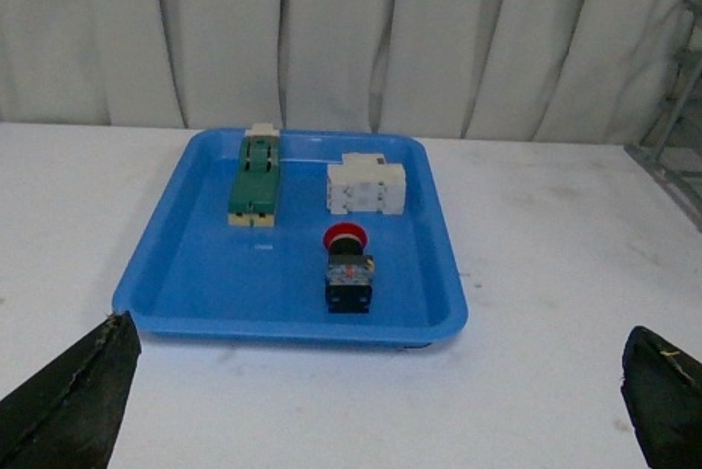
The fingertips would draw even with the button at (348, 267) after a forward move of 12.2 inches.
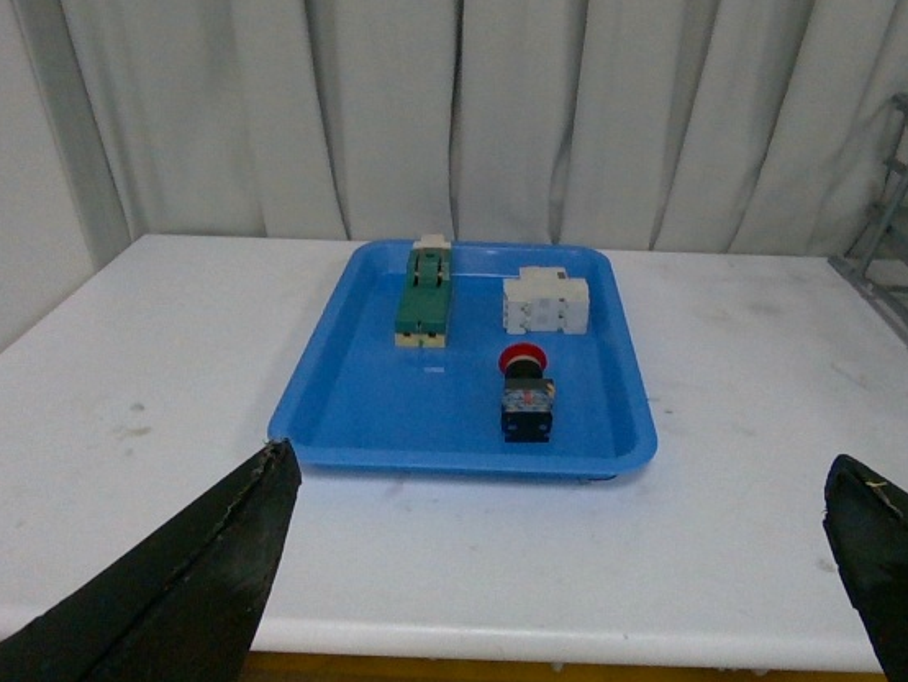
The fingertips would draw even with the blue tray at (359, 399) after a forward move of 13.3 inches.
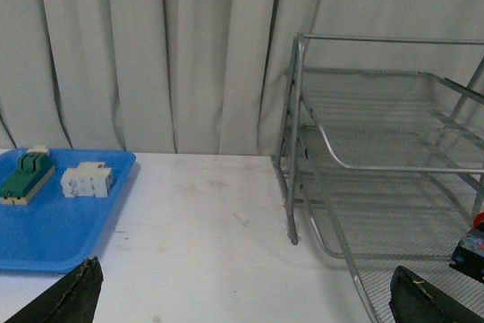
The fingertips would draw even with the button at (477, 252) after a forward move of 6.8 inches.
